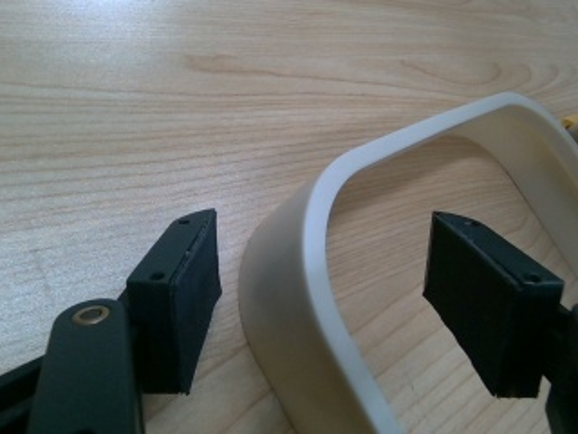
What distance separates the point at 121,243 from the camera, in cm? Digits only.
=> 10.1
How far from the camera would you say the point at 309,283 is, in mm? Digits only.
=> 82
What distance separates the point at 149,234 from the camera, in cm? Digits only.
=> 10.5
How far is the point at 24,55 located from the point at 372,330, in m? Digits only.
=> 0.130
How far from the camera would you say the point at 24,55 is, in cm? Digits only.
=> 10.8
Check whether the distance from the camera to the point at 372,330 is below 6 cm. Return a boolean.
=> false
